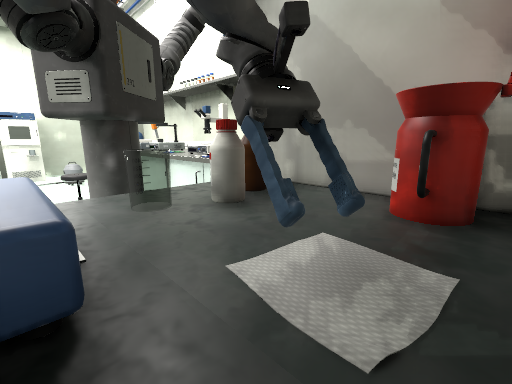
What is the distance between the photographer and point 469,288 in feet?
0.75

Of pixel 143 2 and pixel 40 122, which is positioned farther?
pixel 40 122

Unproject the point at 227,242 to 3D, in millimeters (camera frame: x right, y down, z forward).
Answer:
(-36, 64, 333)

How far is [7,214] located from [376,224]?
0.42m

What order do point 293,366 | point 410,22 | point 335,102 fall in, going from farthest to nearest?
point 335,102 > point 410,22 > point 293,366

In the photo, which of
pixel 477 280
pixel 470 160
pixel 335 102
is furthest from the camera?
pixel 335 102

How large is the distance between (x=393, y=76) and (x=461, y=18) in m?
0.13

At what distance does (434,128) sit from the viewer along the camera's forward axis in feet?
1.23

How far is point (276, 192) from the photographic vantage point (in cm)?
24.8

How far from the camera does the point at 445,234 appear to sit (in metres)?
0.36

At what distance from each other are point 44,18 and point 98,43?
123 millimetres

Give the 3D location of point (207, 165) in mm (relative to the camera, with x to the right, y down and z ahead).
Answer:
(-339, -185, 1828)

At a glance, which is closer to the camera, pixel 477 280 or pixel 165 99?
pixel 477 280

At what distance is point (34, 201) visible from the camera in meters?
0.21

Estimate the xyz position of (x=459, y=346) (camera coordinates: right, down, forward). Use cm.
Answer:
(12.9, 9.8, 16.5)

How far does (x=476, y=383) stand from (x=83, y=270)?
31.8 centimetres

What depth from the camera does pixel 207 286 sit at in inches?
9.21

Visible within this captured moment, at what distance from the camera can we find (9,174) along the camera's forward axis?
5.84m

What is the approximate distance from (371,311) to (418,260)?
0.12m

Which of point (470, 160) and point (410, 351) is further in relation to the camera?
point (470, 160)

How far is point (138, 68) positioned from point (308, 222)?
2.127 ft

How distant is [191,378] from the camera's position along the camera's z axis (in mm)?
144

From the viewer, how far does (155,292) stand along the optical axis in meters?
0.23
